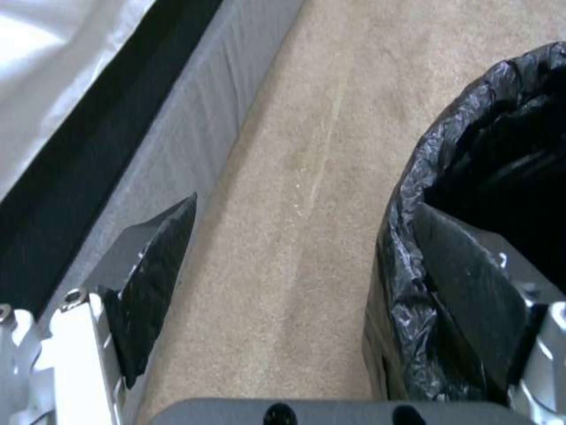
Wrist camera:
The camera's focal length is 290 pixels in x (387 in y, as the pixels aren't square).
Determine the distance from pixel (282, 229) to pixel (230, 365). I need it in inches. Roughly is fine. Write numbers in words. seven inches
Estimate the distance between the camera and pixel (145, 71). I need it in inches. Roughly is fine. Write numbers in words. thirteen inches
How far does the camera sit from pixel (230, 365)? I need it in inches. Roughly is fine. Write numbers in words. sixteen inches
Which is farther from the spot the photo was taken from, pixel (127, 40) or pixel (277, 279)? pixel (277, 279)
